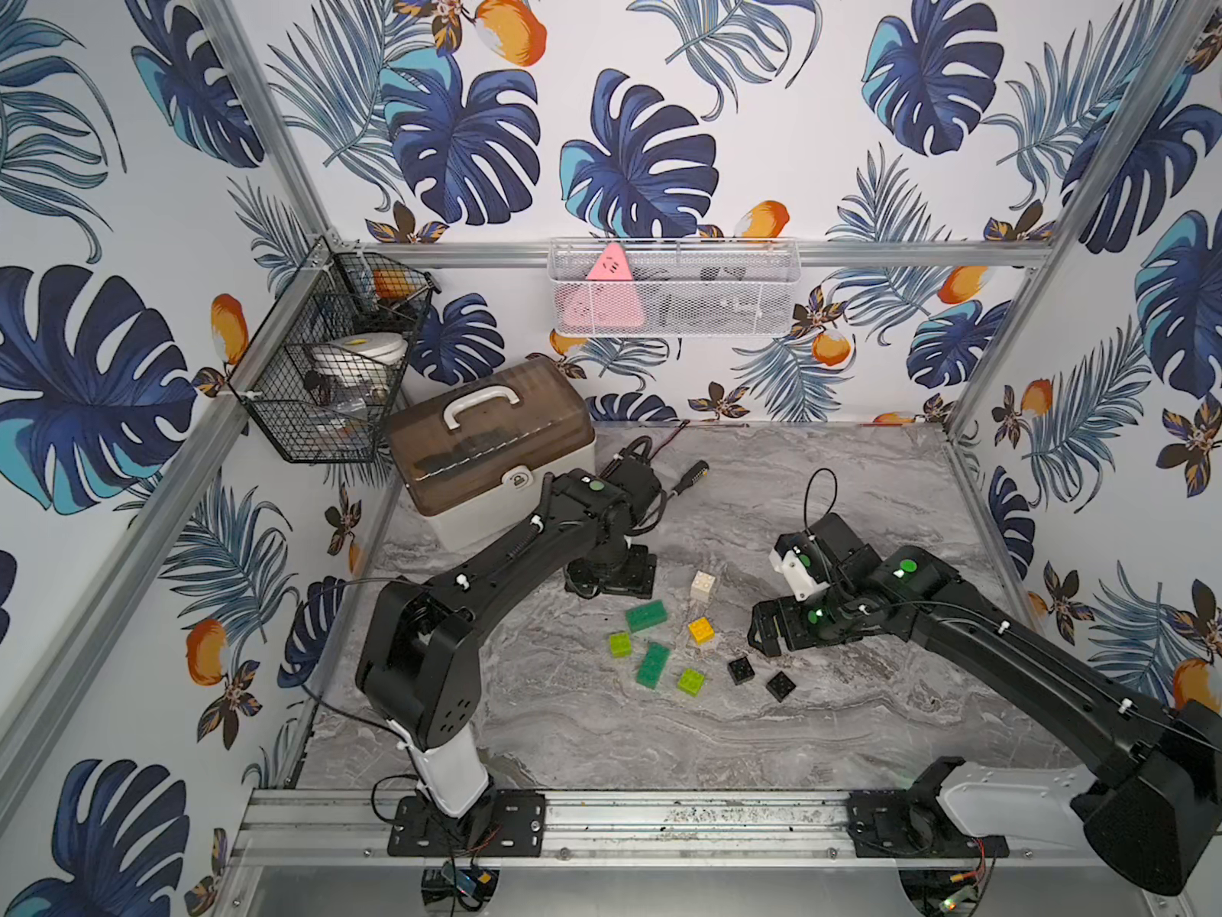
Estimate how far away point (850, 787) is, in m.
0.79
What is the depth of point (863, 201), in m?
0.90
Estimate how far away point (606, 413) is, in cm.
125.7
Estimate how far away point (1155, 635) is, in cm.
75.9
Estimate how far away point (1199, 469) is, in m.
0.70
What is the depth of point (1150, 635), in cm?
76.2
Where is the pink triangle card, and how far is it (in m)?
(608, 300), 0.888 m
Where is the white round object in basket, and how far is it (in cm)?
(354, 357), 80.7 cm
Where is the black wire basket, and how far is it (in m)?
(322, 367), 0.820 m
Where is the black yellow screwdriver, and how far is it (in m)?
(701, 468), 1.130 m
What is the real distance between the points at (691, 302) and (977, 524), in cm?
69.4
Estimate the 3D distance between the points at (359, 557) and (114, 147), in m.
0.69
